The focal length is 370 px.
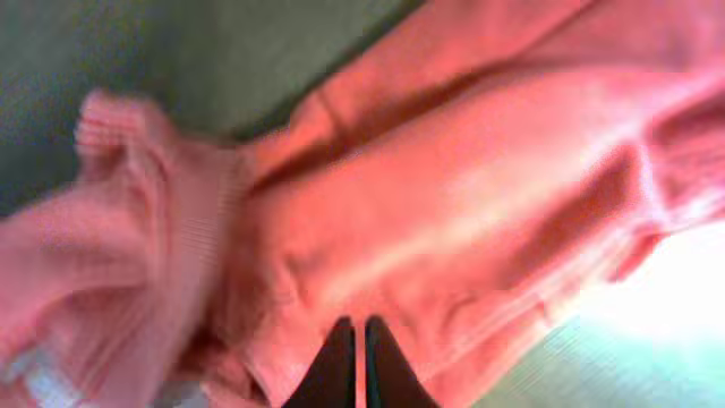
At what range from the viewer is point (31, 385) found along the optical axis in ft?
0.446

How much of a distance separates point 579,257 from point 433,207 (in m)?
0.060

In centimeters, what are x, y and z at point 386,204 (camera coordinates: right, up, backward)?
(0.8, 0.0, -13.5)

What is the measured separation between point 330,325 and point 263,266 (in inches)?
1.33

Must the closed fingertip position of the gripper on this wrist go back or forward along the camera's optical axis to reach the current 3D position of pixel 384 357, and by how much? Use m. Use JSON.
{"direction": "back", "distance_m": 0.025}

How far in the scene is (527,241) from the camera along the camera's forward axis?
14.1 cm

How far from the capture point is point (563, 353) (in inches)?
7.04

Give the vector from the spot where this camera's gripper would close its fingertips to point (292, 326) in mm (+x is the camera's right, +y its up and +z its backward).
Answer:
(-26, -12, -42)

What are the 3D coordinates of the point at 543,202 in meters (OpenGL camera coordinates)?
(0.068, 0.001, -0.138)

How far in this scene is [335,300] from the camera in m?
0.138

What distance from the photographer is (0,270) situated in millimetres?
127

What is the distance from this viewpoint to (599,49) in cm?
13.6

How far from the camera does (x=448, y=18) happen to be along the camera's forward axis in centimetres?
14.1

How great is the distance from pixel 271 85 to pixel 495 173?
9.4 centimetres

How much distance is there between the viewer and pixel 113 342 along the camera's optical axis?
131mm

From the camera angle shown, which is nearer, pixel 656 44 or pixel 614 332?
pixel 656 44

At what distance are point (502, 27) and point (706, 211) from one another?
0.111m

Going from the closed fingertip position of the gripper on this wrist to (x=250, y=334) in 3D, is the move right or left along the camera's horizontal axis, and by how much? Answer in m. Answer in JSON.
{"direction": "left", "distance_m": 0.042}

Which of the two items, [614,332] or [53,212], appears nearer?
[53,212]

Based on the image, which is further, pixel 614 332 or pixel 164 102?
pixel 614 332

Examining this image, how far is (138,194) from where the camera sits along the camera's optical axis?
0.425 ft

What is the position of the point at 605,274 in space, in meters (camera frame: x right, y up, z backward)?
(0.102, -0.030, -0.154)

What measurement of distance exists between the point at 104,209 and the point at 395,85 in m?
0.115

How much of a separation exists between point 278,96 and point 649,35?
0.144 meters

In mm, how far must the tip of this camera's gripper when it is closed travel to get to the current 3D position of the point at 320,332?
49
